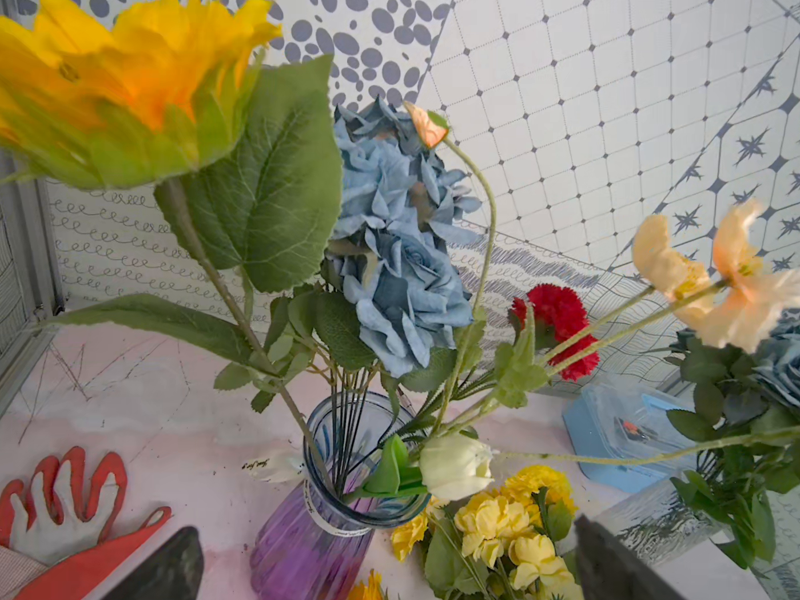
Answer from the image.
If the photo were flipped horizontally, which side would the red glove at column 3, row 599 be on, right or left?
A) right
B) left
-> A
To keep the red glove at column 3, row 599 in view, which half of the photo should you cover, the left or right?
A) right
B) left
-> A
